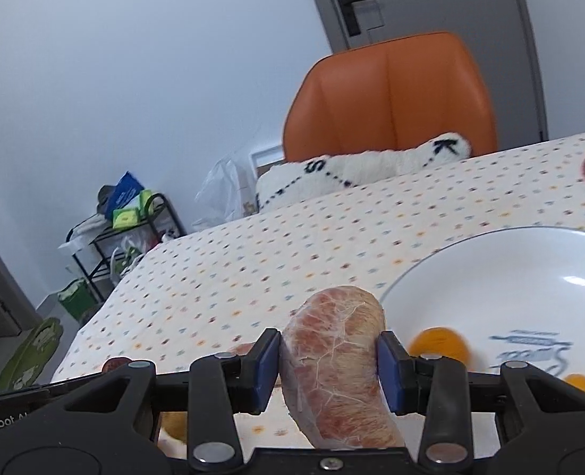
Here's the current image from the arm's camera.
### Say the depth of pixel (477, 319). (Unit: centimetres) Reply in plain English.
Along the camera's viewing axis, pixel (477, 319) is 24.9 cm out.

### What's the range from the camera to pixel (329, 309), in centimetres? Reply in plain English.
The distance from the camera to pixel (329, 309) comes out to 13.0 cm.

### Calculate the distance from pixel (262, 66) to pixel (470, 189). (Unit: centimetres) Reply in plain English.
The segment joining pixel (262, 66) and pixel (470, 189) has a length of 140.1 cm.

